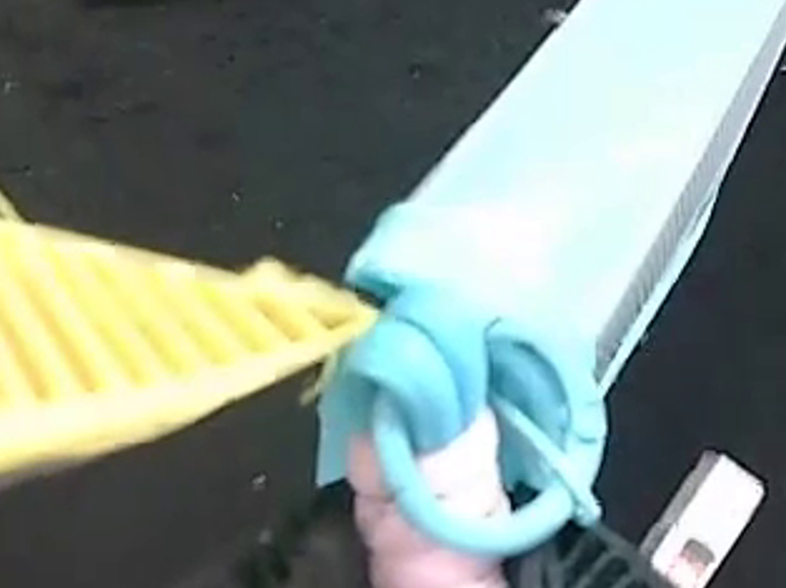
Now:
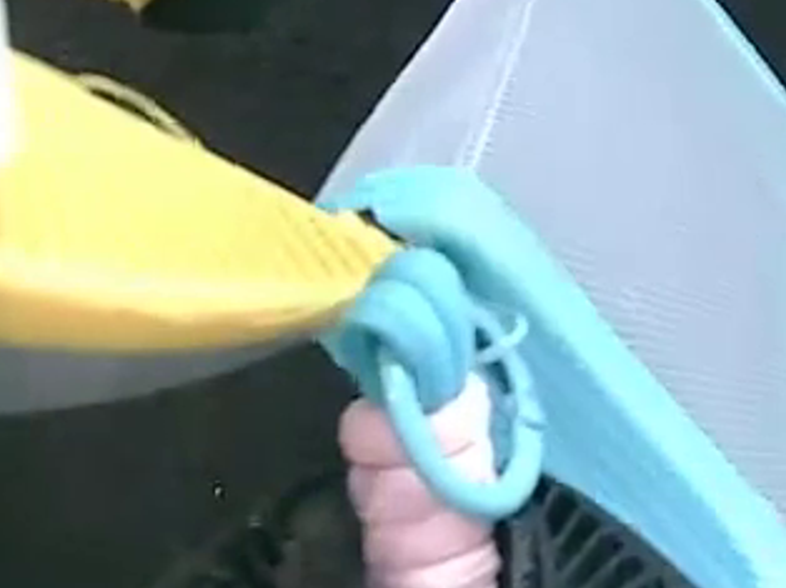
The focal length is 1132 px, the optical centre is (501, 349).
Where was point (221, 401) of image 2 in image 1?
hidden
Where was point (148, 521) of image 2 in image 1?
hidden
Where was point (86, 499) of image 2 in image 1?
hidden
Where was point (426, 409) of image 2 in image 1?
moved
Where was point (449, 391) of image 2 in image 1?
moved
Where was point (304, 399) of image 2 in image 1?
hidden
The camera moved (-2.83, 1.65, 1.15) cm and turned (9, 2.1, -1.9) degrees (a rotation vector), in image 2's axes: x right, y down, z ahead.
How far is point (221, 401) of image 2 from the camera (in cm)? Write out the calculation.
Match in image 1: hidden, so can't triangulate
Depth ≈ 29.0 cm
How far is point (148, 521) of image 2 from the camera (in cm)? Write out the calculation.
Match in image 1: hidden, so can't triangulate
Depth ≈ 27.9 cm
